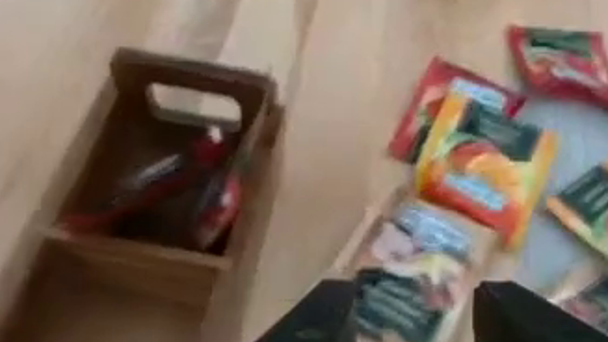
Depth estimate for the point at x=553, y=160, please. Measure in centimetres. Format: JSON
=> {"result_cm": 31.2}
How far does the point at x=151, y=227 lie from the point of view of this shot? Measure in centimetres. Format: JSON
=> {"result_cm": 26.4}
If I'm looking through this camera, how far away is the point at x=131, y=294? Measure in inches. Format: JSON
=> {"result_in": 9.7}
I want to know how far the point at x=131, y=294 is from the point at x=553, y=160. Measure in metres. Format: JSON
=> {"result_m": 0.220}
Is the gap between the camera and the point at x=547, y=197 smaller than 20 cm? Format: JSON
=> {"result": false}
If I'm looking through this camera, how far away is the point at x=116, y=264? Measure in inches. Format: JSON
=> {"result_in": 8.9}
